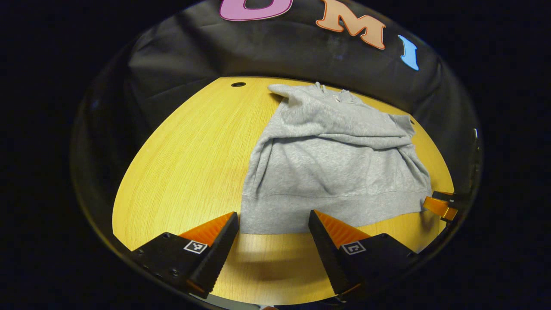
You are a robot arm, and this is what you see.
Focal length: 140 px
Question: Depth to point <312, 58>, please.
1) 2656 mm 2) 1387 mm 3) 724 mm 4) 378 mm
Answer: 4) 378 mm

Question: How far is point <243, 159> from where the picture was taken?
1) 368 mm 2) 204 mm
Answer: 2) 204 mm

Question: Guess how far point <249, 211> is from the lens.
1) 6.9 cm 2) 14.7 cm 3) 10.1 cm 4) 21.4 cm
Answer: 2) 14.7 cm

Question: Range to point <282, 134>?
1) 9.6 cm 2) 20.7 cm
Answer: 2) 20.7 cm

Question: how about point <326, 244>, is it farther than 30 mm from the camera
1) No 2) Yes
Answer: 2) Yes

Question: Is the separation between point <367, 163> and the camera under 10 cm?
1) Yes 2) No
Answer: 2) No

